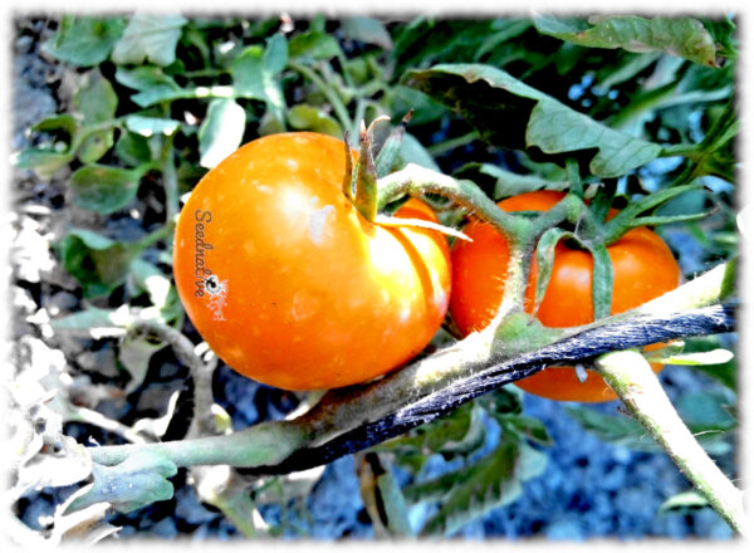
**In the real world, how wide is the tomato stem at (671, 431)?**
0.8 cm

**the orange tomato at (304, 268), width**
6.9 cm

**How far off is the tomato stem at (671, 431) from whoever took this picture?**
28.1 cm

